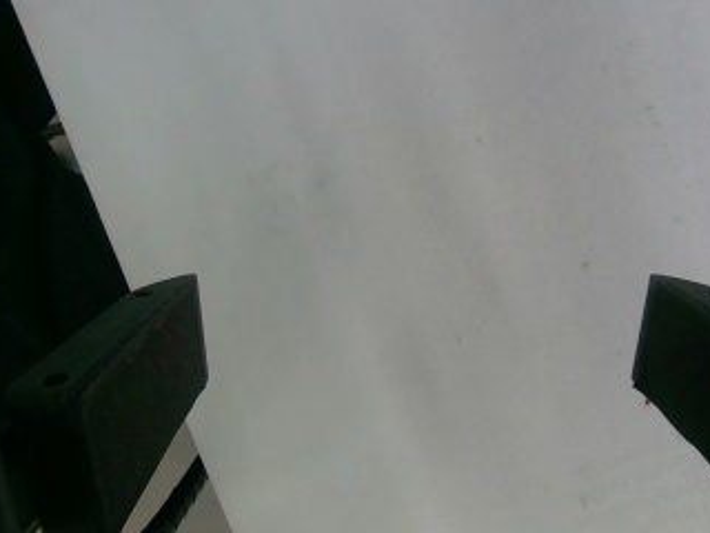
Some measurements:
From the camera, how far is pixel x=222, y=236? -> Around 182 mm
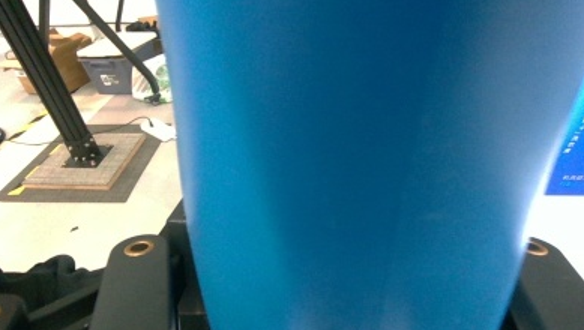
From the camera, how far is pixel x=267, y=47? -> Around 42 mm
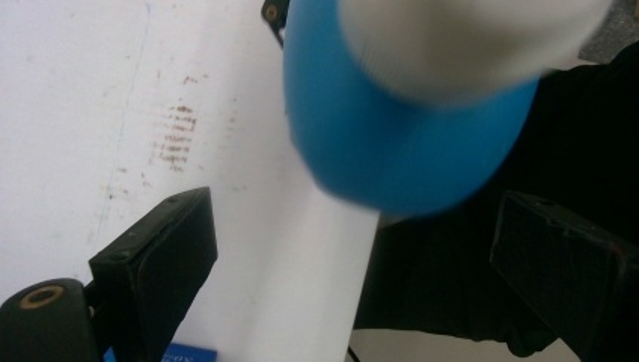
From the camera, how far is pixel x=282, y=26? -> Around 151 mm
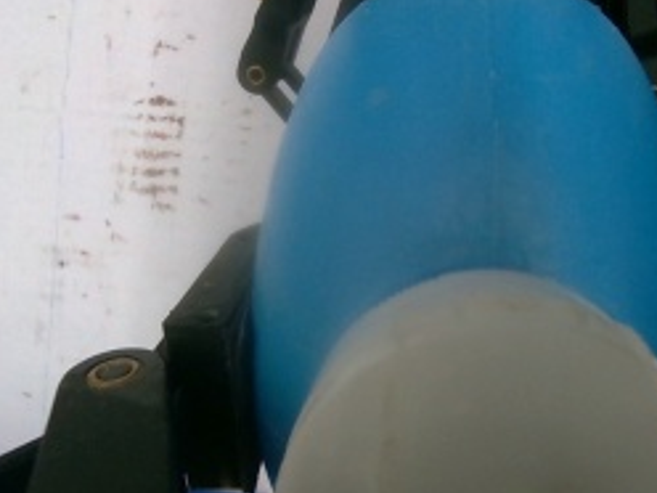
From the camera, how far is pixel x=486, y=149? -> Around 67 mm
